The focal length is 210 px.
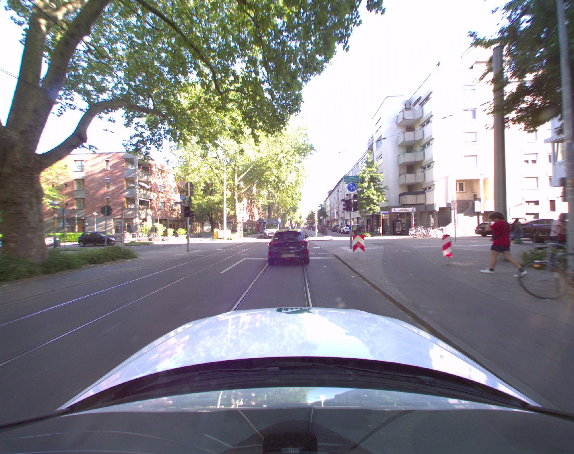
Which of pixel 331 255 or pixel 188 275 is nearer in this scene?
pixel 188 275

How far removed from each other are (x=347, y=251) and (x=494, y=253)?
6.41m

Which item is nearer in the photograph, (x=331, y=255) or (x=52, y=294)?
(x=52, y=294)

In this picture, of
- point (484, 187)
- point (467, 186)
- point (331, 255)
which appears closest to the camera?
point (331, 255)

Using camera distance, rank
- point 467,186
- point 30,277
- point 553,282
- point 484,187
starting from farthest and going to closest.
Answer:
point 467,186, point 484,187, point 30,277, point 553,282

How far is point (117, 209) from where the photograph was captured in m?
33.7

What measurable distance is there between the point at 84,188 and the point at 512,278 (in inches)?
1895

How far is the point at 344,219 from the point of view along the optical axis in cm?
6483

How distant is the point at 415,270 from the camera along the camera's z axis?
662 cm

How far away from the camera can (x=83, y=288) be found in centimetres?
601

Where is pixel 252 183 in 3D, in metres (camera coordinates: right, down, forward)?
(-5.55, -5.97, 30.90)

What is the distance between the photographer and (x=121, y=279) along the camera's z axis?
687 centimetres

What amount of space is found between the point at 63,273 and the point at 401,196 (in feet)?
103

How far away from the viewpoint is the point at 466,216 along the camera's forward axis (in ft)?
82.2

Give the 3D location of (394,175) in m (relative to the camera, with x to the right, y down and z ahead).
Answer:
(14.11, -6.69, 29.29)

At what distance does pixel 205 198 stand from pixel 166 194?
7263mm

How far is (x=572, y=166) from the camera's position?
6113 mm

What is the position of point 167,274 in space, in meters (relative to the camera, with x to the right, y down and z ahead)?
(-4.26, 1.66, 7.43)

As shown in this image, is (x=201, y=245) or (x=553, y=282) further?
(x=201, y=245)

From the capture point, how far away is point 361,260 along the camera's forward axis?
29.2ft

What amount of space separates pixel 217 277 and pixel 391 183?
1131 inches

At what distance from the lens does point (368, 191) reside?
26.2m

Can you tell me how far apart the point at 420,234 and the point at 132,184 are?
42496 millimetres
